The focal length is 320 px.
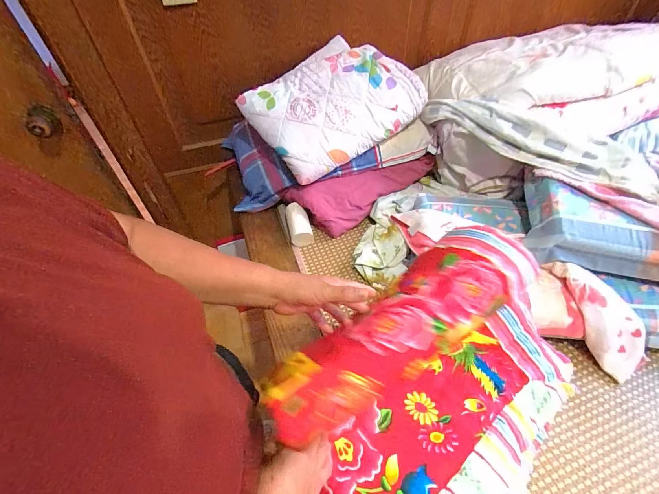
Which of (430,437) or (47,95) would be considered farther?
(47,95)

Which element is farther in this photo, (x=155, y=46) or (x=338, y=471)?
(x=155, y=46)

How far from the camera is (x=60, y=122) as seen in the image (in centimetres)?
85.5

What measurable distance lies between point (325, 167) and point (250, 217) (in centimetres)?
26.8

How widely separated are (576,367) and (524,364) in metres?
0.159

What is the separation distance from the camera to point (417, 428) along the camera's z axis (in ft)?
1.569

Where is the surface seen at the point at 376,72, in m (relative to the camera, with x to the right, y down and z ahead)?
(0.131, -0.488, 0.874)

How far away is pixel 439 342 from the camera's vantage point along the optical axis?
0.413 m

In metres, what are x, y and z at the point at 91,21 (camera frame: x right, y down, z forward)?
(-0.594, -0.564, 0.786)

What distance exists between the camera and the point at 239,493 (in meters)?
0.248

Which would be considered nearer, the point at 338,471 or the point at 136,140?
the point at 338,471

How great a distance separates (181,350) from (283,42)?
1.116 meters

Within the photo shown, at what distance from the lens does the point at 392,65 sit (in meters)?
0.900

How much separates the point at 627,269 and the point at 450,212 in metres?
0.353

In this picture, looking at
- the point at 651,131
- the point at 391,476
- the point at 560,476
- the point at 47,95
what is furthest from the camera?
the point at 651,131

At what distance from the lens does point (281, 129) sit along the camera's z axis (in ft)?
2.730

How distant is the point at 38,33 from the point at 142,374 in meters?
1.002

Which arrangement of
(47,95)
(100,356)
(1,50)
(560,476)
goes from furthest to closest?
1. (47,95)
2. (1,50)
3. (560,476)
4. (100,356)

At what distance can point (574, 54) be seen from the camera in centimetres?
82.0

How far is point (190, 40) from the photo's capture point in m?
0.887

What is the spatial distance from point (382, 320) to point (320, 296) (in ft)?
0.333

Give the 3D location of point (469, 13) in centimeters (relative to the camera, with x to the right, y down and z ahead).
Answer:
(58.4, -96.9, 130.0)

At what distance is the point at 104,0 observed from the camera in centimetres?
76.2
